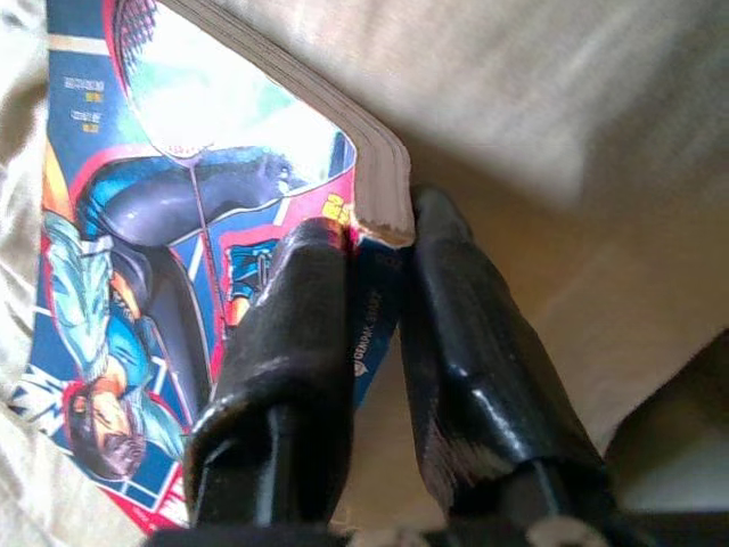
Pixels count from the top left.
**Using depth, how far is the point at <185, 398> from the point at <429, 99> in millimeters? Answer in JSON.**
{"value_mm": 142}

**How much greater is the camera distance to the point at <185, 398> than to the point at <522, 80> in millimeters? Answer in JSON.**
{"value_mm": 74}

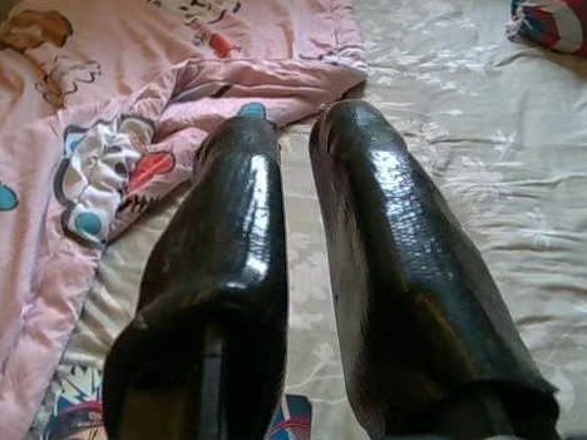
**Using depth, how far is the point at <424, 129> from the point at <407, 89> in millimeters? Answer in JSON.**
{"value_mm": 113}

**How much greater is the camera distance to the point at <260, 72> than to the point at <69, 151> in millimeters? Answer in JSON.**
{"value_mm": 162}

